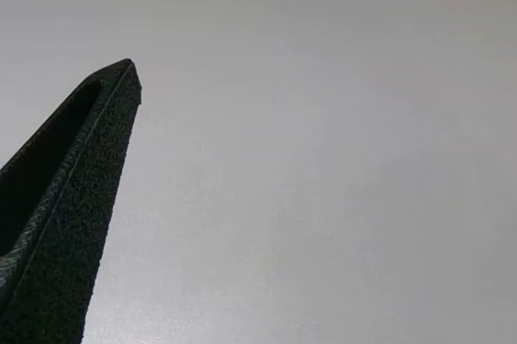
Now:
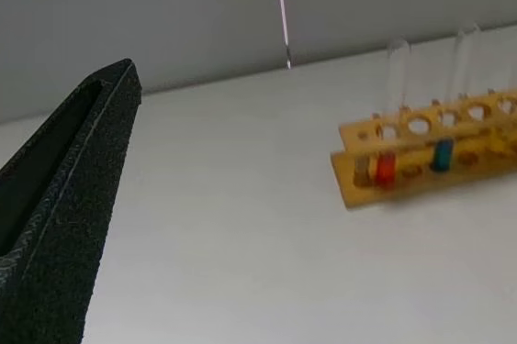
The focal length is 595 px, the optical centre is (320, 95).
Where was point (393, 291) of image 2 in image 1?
[482, 17]
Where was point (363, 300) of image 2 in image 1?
[446, 20]
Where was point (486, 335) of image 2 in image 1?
out of view
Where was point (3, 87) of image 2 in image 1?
out of view
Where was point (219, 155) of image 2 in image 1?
out of view
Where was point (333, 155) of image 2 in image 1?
out of view
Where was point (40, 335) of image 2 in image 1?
on the gripper
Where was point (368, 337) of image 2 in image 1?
[447, 48]
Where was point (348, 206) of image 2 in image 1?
out of view
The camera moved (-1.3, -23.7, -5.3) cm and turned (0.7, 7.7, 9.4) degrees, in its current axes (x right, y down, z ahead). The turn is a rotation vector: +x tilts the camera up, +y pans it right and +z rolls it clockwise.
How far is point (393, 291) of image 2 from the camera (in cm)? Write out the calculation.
Same point in image 1: (482, 17)
Lens distortion: small
With the camera's turn undone = (482, 17) rotated by (-0.7, -7.7, -9.4) degrees = (385, 8)
Shift in y = 8 − 291 = -283 px
Pixels from centre = 8 − 95 = -87 px
Depth = (focal length × move down − pixels from centre × move ahead) / shift = (595 × (-23.7) − (-87) × (-5.3)) / (-283) = (-14101.5 − 461.1) / (-283) = -14562.6 / (-283) = 51.5 cm
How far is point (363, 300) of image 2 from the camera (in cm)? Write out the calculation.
Same point in image 1: (446, 20)
Lens distortion: small
With the camera's turn undone = (446, 20) rotated by (-0.7, -7.7, -9.4) degrees = (352, 16)
Shift in y = 16 − 300 = -284 px
Pixels from centre = 16 − 95 = -79 px
Depth = (focal length × move down − pixels from centre × move ahead) / shift = (595 × (-23.7) − (-79) × (-5.3)) / (-284) = (-14101.5 − 418.7) / (-284) = -14520.2 / (-284) = 51.1 cm
